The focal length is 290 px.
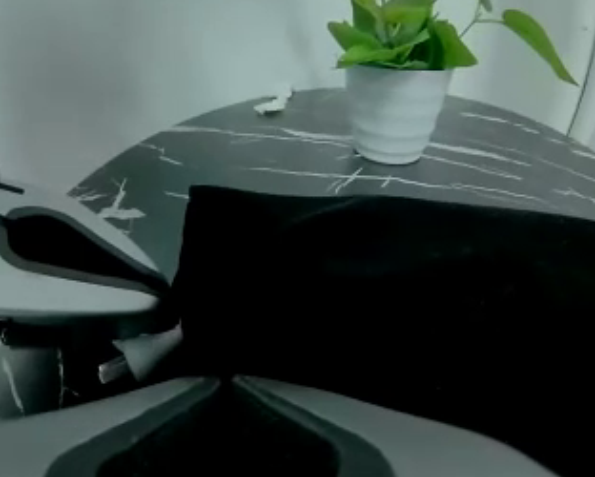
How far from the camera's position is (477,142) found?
0.351 metres

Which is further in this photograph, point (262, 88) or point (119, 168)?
point (262, 88)

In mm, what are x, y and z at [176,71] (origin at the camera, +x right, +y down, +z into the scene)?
(-182, -270, 395)

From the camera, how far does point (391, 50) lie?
0.212m

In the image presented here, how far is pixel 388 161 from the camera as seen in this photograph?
0.301 metres

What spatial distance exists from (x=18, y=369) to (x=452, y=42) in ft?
1.477

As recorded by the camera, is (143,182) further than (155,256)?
Yes

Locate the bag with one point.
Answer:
(439,311)

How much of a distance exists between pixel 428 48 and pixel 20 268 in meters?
0.316

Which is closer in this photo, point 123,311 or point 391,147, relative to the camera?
point 123,311

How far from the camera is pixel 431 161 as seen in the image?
31.0cm

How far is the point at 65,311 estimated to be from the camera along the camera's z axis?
0.294 ft

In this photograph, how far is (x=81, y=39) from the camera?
0.287 meters

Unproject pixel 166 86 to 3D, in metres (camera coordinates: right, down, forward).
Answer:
(-0.201, -0.249, 0.400)

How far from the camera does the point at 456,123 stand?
1.301 ft

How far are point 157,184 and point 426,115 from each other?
0.932 ft

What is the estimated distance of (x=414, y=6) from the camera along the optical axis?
0.230m

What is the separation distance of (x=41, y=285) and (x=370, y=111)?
0.287m
